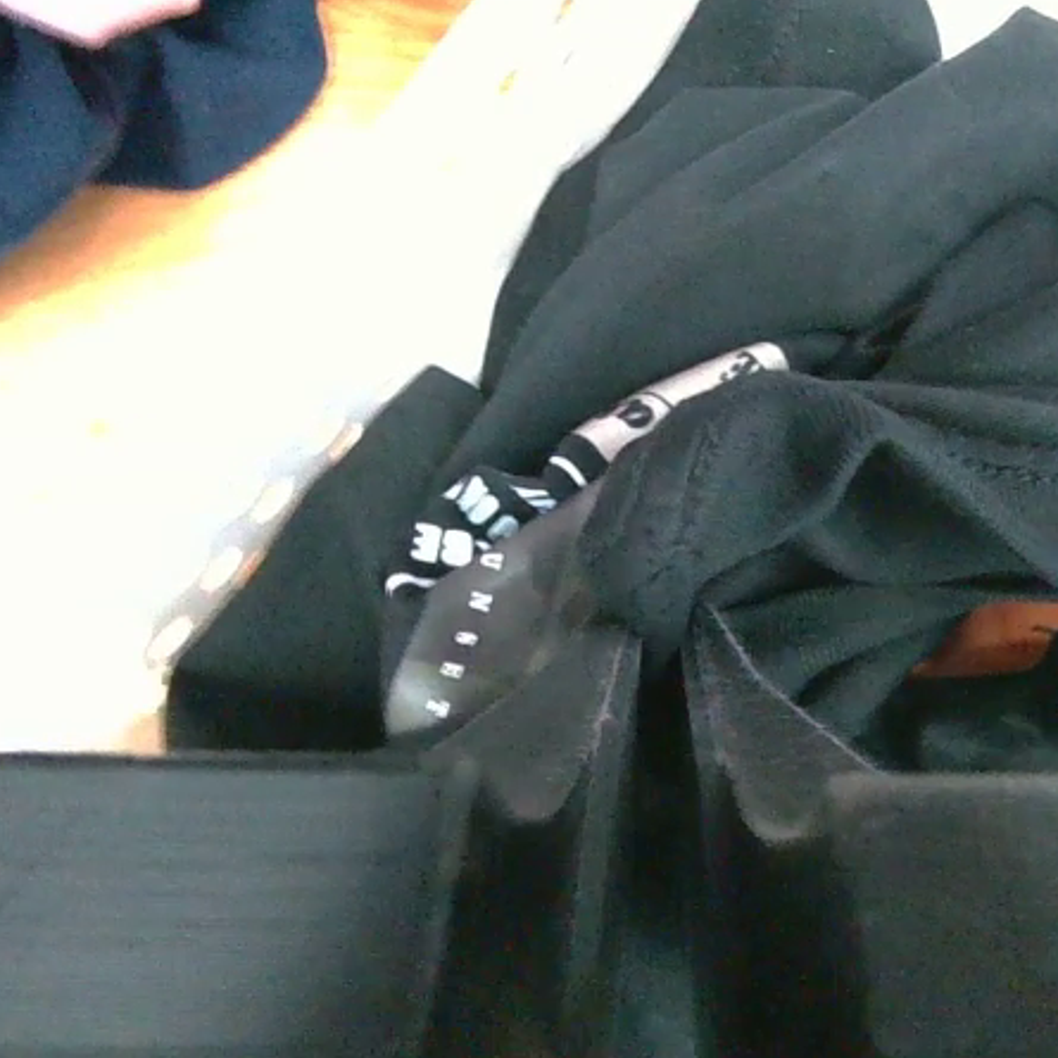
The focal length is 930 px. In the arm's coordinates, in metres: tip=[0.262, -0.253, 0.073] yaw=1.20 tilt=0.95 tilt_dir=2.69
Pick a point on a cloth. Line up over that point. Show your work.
Cloth: at (5, 115)
Spot straight below the gripper: (656, 618)
Error right in the picture ≈ -0.108 m
Error up in the picture ≈ 0.080 m
Picture right, in the arm's axes = (cos(yaw), sin(yaw)) = (cos(1.20), sin(1.20)) = (0.362, 0.932)
Picture up, in the arm's axes = (-sin(yaw), cos(yaw)) = (-0.932, 0.362)
Move = error right × picture right + error up × picture up = -0.108 × (0.362, 0.932) + 0.080 × (-0.932, 0.362) = (-0.114, -0.072) m
Target = tip + move = (0.262, -0.253) + (-0.114, -0.072) = (0.148, -0.325) m
Length of the move = √((-0.114)² + (-0.072)²) = 0.135 m
Already lined up (within 0.02 m)? 0.135 ≥ 0.02, so no
